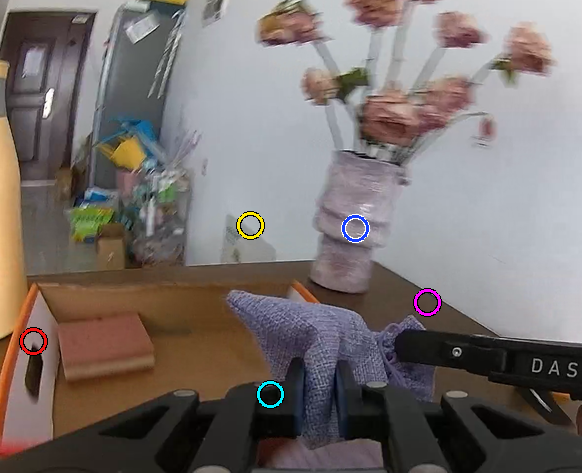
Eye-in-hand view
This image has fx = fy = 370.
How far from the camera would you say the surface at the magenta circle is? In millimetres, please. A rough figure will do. Looks like 663 mm.
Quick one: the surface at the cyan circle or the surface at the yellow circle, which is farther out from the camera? The surface at the yellow circle, by depth.
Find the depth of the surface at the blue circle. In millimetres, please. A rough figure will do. 591 mm from the camera.
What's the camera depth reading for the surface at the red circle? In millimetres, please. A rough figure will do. 276 mm from the camera.
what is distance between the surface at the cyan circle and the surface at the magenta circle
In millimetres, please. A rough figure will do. 632 mm or so.
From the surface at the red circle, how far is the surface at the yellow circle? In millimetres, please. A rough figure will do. The distance is about 1156 mm.
